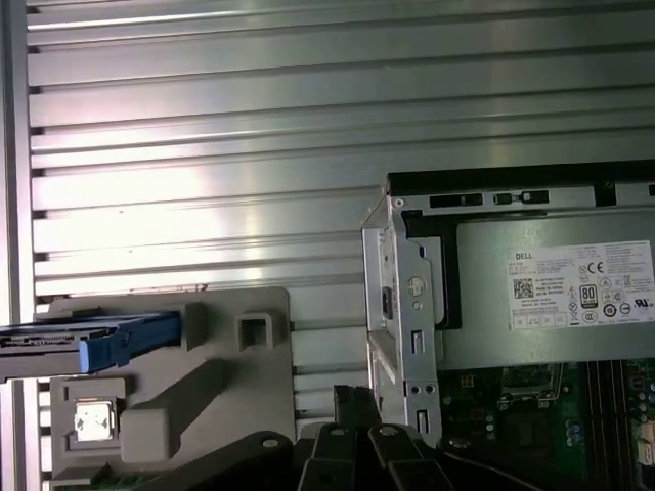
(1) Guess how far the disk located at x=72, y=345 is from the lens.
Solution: 21.4 cm
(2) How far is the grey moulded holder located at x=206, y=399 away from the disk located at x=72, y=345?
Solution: 12.4 cm
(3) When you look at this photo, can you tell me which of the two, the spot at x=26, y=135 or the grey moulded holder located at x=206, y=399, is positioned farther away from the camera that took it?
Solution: the spot at x=26, y=135
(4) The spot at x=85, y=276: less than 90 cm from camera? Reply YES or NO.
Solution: YES
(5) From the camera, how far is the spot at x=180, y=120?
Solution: 37.9 cm
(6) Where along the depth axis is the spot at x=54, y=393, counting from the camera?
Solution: 35.7 cm
